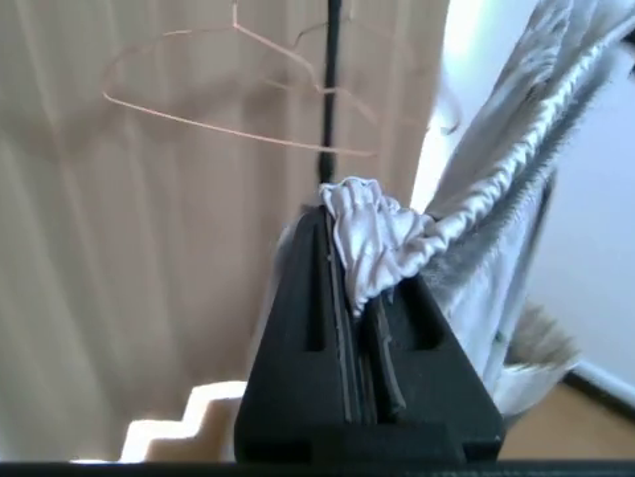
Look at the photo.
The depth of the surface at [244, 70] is 31 inches.
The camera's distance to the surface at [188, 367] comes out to 40 inches.
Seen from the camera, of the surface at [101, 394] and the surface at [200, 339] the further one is the surface at [200, 339].
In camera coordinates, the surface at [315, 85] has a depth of 37 inches.
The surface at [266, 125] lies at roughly 35 inches from the camera.
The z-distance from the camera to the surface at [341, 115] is 40 inches.
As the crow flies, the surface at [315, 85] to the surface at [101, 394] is 31 inches.
